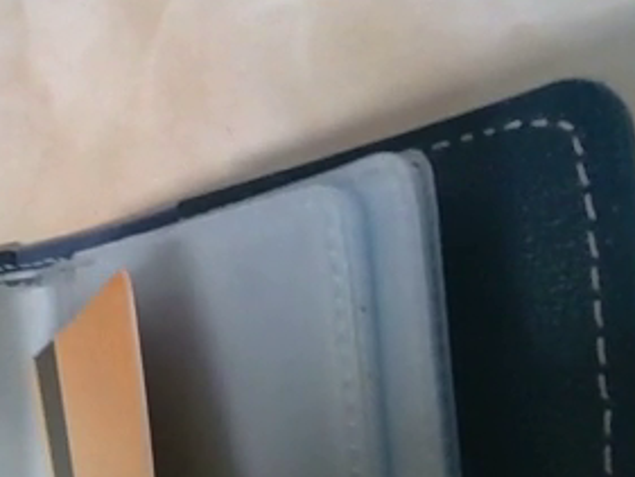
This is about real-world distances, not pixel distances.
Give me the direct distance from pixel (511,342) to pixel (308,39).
0.053m
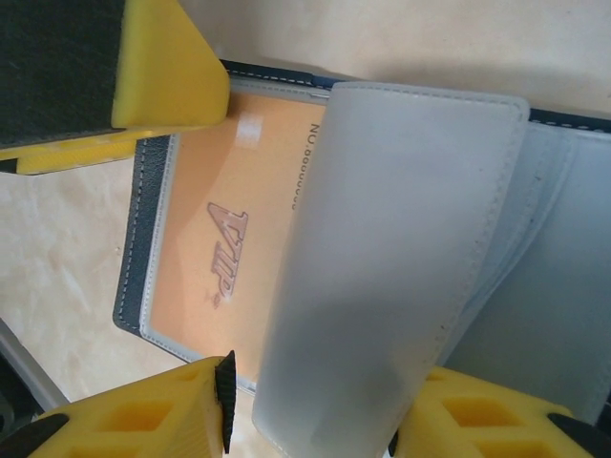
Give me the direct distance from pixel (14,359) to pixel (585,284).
0.269m
